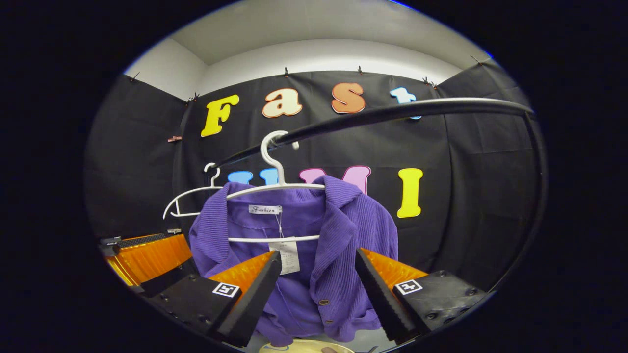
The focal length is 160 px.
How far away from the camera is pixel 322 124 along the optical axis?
0.17 m

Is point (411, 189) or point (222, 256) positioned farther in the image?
point (411, 189)

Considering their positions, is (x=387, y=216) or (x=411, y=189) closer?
(x=387, y=216)

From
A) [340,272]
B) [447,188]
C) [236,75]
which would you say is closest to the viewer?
[340,272]

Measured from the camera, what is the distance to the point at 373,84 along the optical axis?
0.78 m

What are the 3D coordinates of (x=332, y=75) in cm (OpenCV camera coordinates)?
(11.6, -77.4, 79.8)

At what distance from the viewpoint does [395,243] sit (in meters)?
0.23

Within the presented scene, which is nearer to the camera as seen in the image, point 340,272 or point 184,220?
point 340,272

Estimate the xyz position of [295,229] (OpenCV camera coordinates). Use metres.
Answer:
(-0.032, 0.091, 0.243)

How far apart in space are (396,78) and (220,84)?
1.69m

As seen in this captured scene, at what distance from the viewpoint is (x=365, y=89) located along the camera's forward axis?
775 millimetres

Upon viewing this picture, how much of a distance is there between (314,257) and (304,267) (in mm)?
35

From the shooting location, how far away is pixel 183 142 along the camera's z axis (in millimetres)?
753

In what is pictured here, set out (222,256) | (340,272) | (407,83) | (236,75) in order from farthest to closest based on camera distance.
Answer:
(236,75), (407,83), (340,272), (222,256)

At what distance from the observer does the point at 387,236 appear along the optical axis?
22.0 cm

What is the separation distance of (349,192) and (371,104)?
79.7 cm

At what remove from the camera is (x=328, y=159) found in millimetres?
742

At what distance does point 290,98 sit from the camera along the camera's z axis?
78.2 centimetres

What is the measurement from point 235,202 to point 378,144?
0.72 meters

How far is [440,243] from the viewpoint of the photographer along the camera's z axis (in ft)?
2.19

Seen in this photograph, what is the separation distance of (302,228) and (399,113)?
0.739 feet

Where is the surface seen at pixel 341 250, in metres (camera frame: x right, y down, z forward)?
(0.037, 0.112, 0.198)

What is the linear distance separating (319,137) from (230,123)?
539 millimetres
